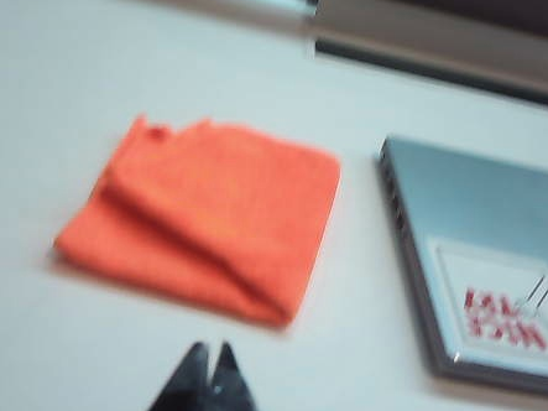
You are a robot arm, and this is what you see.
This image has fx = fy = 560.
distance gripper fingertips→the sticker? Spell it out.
twelve inches
